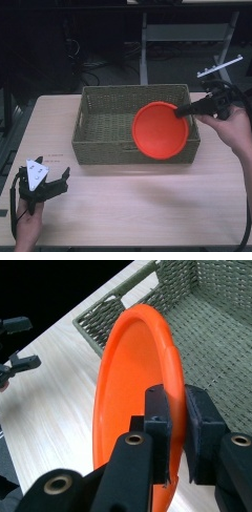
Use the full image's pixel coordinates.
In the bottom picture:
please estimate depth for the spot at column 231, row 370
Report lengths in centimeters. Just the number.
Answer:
34.8
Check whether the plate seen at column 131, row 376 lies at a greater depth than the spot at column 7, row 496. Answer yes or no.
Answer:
no
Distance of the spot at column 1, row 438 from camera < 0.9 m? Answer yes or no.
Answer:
no
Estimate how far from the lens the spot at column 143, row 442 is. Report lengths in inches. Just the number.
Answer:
2.7
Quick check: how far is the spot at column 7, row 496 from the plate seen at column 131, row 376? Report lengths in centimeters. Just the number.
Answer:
49.5
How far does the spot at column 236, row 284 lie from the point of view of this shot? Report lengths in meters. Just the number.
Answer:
0.366
